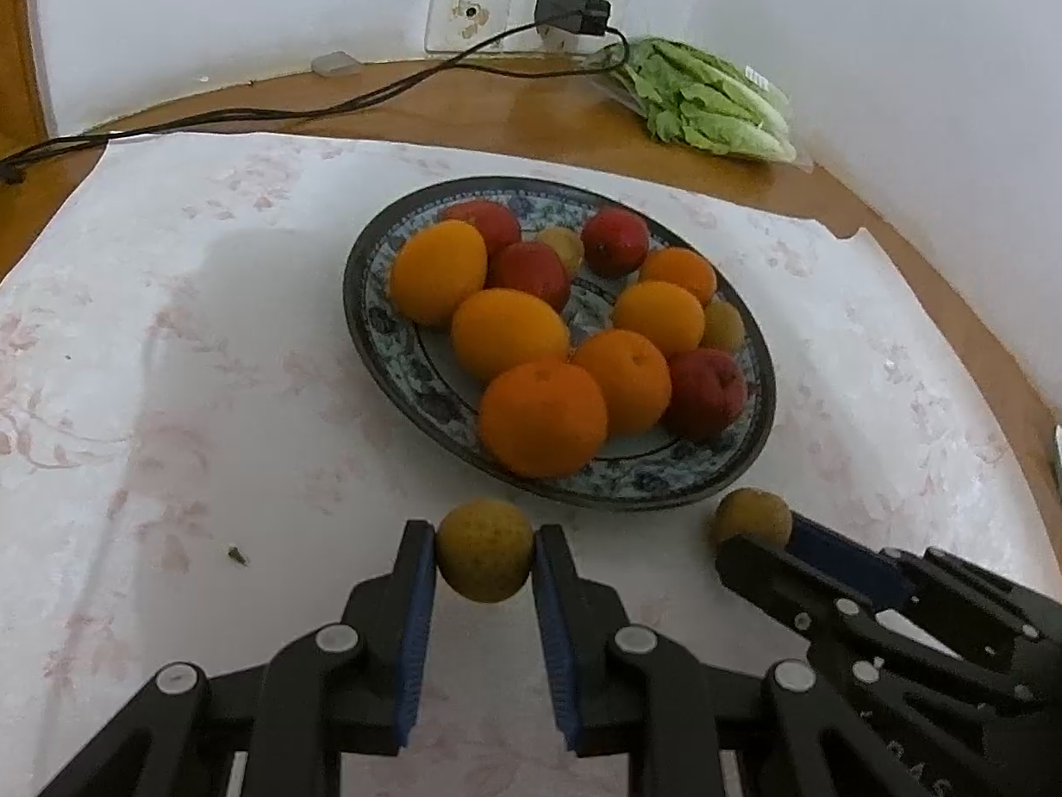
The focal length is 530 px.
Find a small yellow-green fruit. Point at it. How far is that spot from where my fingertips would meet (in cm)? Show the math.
Where the fingertips would meet: pixel (477, 540), depth ~ 13.1 cm
Small yellow-green fruit: pixel (483, 538), depth ~ 11.0 cm
Forward = object depth - fingertip depth = 11.0 - 13.1 = -2.1 cm
Right of the fingertips ~ 0.1 cm
Down from the fingertips ~ -0.6 cm
Distance = sqrt(forward**2 + right**2 + down**2) = sqrt((-2.1)**2 + 0.1**2 + (-0.6)**2) = 2.2 cm
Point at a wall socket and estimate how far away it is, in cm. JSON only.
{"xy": [473, 5], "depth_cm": 38.8}
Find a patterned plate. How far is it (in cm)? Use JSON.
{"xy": [655, 468], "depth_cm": 16.7}
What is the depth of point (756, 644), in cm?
14.2
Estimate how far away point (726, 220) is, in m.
0.309
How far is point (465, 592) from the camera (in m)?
0.113
